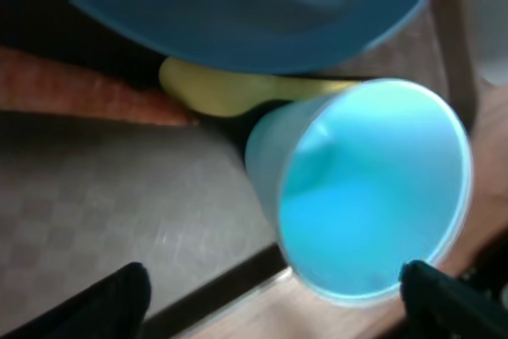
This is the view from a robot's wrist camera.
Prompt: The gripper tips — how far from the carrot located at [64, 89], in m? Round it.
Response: 0.11 m

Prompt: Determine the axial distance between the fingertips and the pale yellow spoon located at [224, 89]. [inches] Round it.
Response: 3 in

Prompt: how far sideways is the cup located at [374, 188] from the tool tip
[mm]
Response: right: 49 mm

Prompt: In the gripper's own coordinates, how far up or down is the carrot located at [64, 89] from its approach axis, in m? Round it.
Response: up: 0.05 m

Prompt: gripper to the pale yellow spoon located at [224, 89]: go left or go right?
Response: left

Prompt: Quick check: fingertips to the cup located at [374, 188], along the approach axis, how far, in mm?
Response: 56 mm

